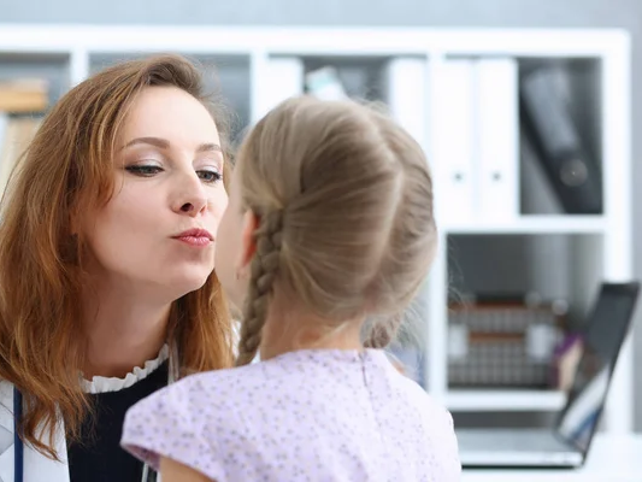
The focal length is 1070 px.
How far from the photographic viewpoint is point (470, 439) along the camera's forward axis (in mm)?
2083

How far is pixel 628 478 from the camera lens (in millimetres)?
1768

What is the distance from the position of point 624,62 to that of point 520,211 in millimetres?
580

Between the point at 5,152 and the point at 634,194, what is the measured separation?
1811 millimetres

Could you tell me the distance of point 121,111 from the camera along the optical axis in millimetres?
1285

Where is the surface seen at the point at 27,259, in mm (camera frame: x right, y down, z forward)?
(-369, 23, 1334)

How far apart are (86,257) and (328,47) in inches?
53.1

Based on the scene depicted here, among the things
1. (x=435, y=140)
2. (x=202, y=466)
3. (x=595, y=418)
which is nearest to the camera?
(x=202, y=466)

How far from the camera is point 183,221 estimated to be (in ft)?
4.09

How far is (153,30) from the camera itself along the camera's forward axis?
8.29ft

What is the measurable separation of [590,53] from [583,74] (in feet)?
0.46

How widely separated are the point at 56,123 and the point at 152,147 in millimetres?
140

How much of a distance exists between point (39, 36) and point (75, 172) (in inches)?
52.6

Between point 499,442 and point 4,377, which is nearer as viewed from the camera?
point 4,377

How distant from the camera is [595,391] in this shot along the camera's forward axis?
1.98m

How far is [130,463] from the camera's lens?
1364 millimetres

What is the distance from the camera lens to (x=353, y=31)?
8.48 feet

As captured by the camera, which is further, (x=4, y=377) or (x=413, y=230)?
(x=4, y=377)

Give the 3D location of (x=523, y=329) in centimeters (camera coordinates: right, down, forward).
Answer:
(51, 22, 270)

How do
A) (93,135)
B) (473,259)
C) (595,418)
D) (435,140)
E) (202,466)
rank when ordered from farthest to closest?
1. (473,259)
2. (435,140)
3. (595,418)
4. (93,135)
5. (202,466)

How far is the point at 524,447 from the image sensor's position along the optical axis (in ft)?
6.61

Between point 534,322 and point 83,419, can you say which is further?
point 534,322

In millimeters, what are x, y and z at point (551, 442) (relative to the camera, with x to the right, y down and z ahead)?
(445, 391, 2071)
